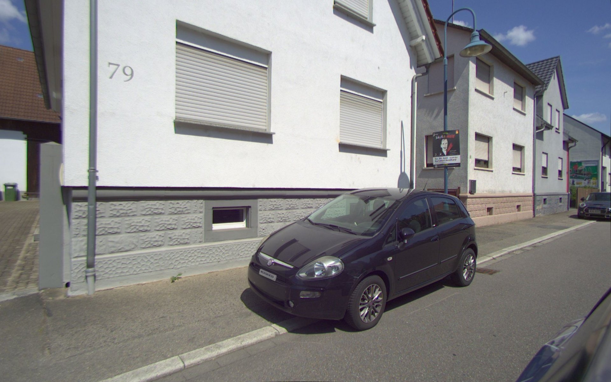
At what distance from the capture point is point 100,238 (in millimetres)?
4283

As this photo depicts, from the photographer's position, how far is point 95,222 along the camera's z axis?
4.23 meters

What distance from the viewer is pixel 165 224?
4.80 metres

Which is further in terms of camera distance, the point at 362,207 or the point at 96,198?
the point at 362,207

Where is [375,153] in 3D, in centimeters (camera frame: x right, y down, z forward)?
(186, -82, 789)

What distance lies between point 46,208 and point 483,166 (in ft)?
43.3

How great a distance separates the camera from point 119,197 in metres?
4.41

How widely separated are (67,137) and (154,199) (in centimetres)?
131

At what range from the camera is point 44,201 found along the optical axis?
4.12 m

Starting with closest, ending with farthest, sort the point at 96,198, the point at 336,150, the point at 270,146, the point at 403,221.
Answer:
the point at 403,221
the point at 96,198
the point at 270,146
the point at 336,150

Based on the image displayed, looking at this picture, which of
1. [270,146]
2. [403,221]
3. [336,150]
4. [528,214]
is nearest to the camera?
[403,221]

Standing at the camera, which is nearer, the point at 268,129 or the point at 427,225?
the point at 427,225

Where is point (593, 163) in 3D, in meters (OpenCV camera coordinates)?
(30.70, -2.45, 33.27)

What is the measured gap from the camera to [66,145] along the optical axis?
401 cm

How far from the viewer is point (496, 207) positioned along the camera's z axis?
13.1 meters

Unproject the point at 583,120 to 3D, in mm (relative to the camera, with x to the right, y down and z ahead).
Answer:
(30318, -6968, 34004)

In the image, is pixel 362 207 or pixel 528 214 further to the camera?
pixel 528 214

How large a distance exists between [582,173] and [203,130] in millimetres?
42929

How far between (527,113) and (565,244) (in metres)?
9.32

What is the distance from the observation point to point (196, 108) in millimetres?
5159

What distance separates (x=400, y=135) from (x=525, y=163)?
11.2 meters

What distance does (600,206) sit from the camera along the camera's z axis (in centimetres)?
1603

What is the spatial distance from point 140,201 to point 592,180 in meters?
43.8
